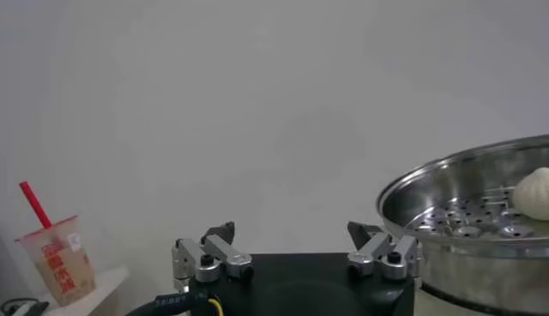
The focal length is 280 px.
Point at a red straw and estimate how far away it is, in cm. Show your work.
Location: (27, 191)
Edges: (22, 182), (48, 227)
Apparent span = √((48 − 22)² + (227 − 182)²) = 52 px
Actual span ≈ 8.9 cm
Distance = focal length × actual span ÷ apparent span = 280 × 8.9 ÷ 52 = 47.9 cm
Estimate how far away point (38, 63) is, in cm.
57.5
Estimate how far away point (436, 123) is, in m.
0.61
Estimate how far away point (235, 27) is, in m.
0.58
